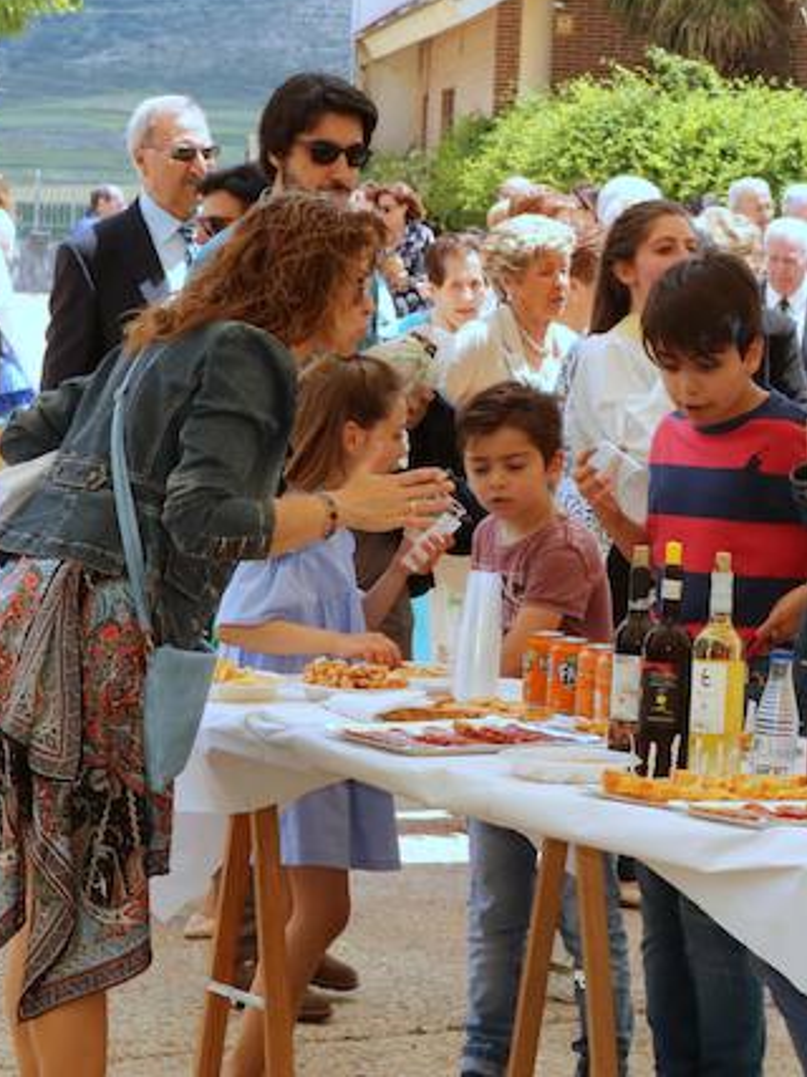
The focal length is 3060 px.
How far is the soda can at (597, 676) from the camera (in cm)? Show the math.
Endpoints: (597, 643), (593, 721)
True span ≈ 14.8 cm
Span in the image = √((597 - 593)² + (721 - 643)²) = 78 px
Distance from the camera = focal length × true span / span in the image = 3060 × 14.8 / 78 = 580.6 cm
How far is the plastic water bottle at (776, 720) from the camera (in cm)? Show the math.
Endpoints: (783, 649), (774, 775)
True span ≈ 21.6 cm
Span in the image = √((783 - 774)² + (775 - 649)²) = 126 px
Distance from the camera = focal length × true span / span in the image = 3060 × 21.6 / 126 = 524.6 cm
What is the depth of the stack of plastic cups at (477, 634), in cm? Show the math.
Endpoints: (484, 570), (472, 701)
True span ≈ 26.1 cm
Span in the image = √((484 - 472)² + (701 - 570)²) = 132 px
Distance from the camera = focal length × true span / span in the image = 3060 × 26.1 / 132 = 605.0 cm
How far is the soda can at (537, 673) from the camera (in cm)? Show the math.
Endpoints: (543, 632), (537, 715)
True span ≈ 16.4 cm
Span in the image = √((543 - 537)² + (715 - 632)²) = 83 px
Distance from the camera = focal length × true span / span in the image = 3060 × 16.4 / 83 = 604.6 cm
